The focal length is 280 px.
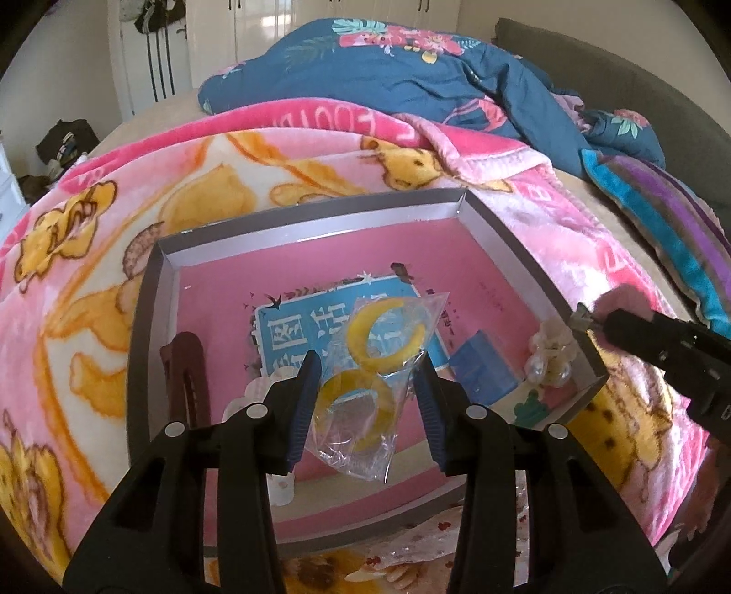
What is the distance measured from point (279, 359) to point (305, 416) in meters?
0.10

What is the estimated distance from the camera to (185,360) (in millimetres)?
144

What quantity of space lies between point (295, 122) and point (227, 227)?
241 millimetres

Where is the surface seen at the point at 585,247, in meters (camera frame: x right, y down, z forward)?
(0.270, -0.053, 0.264)

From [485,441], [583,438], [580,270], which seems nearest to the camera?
[485,441]

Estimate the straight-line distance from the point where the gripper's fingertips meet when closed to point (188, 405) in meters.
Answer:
0.11

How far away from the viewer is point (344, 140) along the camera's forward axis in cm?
35.0

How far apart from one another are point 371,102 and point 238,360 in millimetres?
396

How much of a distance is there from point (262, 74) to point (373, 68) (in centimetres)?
21.4

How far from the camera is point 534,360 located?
0.17 meters

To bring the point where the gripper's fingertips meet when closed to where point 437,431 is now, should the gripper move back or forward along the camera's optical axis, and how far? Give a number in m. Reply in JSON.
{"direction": "back", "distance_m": 0.055}

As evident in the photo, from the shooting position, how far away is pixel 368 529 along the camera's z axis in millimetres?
95

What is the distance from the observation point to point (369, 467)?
0.352 feet

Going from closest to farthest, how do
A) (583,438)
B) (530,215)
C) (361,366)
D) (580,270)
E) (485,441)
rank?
(485,441)
(361,366)
(583,438)
(580,270)
(530,215)

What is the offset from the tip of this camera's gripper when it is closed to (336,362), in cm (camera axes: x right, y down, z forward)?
(-1.3, -0.3, -1.0)

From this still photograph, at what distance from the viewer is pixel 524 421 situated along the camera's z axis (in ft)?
0.52

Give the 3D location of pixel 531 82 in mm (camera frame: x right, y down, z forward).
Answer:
(332, -416, 370)

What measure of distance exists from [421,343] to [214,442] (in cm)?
8.7

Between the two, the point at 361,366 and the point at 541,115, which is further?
the point at 541,115

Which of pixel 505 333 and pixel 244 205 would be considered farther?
pixel 244 205

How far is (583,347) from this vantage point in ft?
0.55

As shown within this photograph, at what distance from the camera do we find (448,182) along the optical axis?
1.045 feet

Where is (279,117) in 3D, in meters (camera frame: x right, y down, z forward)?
(-0.128, -0.261, 0.350)

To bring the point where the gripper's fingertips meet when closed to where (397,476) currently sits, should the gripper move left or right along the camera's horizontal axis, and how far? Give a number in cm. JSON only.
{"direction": "right", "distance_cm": 1.9}

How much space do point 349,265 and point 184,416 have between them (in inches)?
6.63

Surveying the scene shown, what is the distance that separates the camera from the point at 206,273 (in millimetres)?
214

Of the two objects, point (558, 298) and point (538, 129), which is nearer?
point (558, 298)
